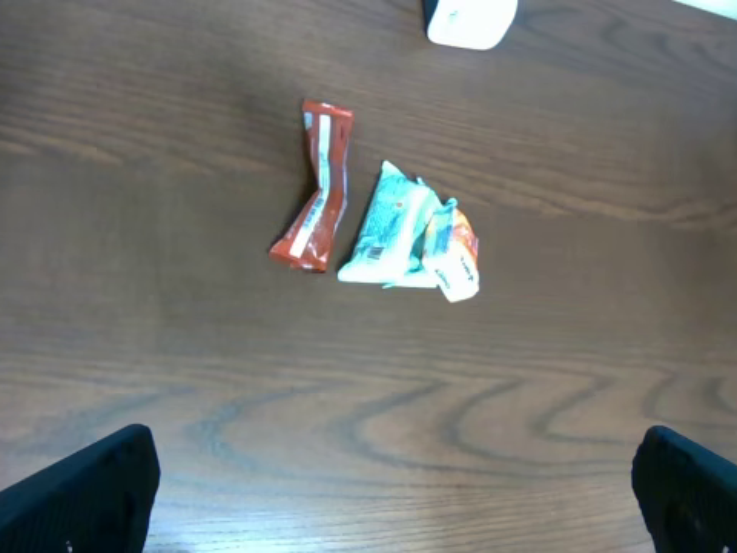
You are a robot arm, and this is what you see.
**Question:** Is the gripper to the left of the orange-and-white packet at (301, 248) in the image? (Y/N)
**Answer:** N

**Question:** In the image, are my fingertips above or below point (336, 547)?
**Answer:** above

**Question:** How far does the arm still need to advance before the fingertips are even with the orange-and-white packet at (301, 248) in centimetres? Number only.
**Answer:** 32.1

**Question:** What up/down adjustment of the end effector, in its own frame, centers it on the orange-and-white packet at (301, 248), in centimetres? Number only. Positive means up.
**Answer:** -9.2

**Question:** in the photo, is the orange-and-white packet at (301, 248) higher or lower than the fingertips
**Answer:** higher

